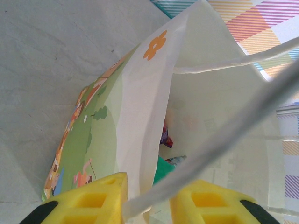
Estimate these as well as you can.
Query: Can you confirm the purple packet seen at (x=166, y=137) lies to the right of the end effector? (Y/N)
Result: Y
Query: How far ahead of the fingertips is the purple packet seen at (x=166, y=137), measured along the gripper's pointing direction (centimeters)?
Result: approximately 18.5 cm
